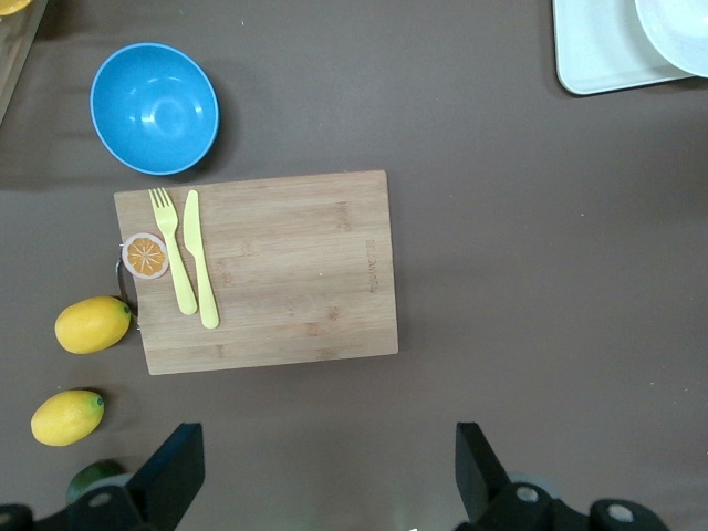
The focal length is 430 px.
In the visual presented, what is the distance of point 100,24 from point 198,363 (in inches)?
16.40

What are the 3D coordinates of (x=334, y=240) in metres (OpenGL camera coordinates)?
(-0.028, 0.037, -0.531)

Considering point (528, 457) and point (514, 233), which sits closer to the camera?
point (514, 233)

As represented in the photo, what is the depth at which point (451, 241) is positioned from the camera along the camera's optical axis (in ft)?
1.806

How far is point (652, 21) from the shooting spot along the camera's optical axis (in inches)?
19.98

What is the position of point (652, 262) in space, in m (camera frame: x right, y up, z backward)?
(0.393, 0.010, -0.567)

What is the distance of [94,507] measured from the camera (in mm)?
101

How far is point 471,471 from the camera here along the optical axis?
12.6cm

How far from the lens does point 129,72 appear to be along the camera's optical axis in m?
0.463

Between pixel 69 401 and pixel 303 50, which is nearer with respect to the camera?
pixel 303 50

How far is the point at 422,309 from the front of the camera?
1.860ft

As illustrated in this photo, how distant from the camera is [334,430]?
0.597 m

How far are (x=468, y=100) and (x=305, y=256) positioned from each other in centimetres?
27.4

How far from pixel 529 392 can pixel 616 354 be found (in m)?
0.131

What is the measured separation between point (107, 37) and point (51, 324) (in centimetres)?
36.2

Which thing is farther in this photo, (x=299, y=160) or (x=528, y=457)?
(x=528, y=457)

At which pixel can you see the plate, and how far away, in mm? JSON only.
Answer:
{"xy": [682, 28], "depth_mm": 510}

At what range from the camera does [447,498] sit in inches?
24.64
